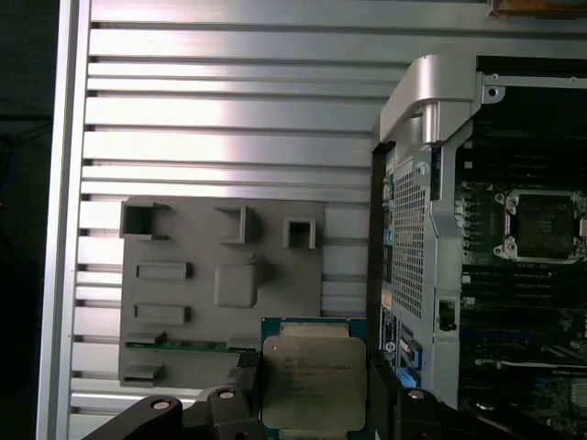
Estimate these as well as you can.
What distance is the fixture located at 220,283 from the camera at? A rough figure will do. 26 cm
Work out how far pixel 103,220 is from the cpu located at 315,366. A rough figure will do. 35 cm
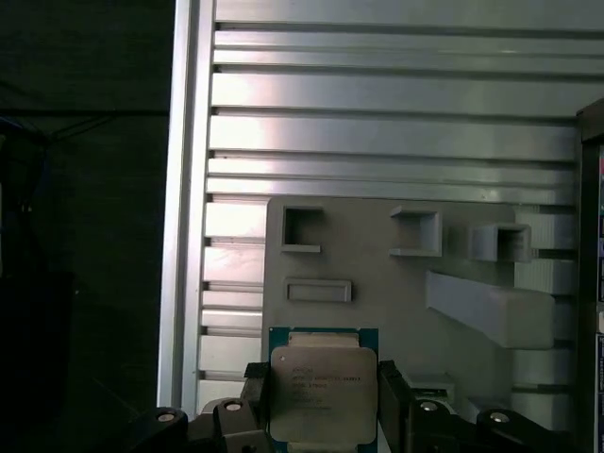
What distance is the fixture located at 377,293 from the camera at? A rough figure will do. 33 cm
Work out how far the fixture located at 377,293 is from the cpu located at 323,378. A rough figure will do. 19 cm
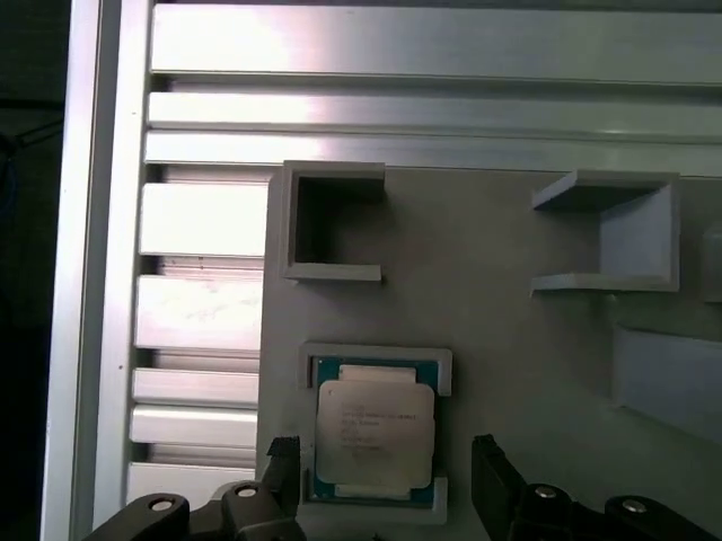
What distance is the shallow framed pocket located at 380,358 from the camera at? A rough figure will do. 17 cm
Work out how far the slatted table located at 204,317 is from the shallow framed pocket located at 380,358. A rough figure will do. 8 cm
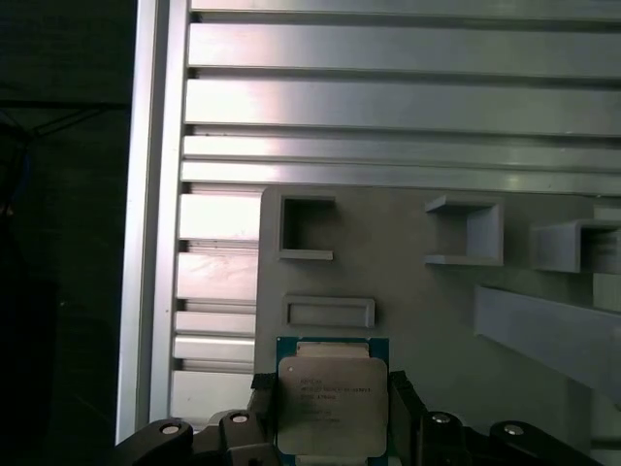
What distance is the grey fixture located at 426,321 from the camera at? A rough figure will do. 25 cm
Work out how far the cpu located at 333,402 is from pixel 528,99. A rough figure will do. 24 cm
